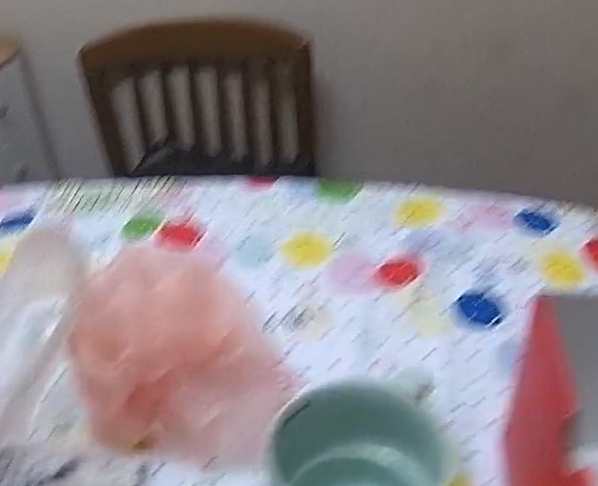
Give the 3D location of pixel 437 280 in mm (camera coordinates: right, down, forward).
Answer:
(104, 25, 509)

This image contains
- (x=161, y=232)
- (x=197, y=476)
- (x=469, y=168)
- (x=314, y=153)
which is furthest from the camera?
(x=469, y=168)

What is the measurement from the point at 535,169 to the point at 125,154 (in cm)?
79.2

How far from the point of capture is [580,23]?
1.135 m

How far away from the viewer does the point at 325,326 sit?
46.7cm

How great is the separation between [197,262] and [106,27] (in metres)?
0.945

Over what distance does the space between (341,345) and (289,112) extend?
0.816 m

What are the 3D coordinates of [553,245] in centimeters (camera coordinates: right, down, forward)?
(21.3, -0.7, 54.9)

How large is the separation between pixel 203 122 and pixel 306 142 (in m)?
0.212

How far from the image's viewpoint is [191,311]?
1.250ft

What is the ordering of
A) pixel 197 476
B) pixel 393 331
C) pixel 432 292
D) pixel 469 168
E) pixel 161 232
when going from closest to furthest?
pixel 197 476 < pixel 393 331 < pixel 432 292 < pixel 161 232 < pixel 469 168

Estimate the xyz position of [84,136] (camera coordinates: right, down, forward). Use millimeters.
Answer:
(-415, -222, 1326)

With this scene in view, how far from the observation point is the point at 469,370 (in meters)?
0.429

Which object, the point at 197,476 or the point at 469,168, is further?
the point at 469,168

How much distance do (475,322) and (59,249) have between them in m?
0.288

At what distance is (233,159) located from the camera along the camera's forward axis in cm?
124.8

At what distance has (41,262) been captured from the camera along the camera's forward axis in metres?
0.314

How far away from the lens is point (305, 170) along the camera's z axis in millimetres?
1200

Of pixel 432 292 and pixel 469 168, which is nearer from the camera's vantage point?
pixel 432 292

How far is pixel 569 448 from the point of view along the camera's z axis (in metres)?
0.251

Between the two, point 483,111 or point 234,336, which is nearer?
point 234,336

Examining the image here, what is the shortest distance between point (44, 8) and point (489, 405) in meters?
1.111

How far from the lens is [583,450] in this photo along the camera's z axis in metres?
0.363
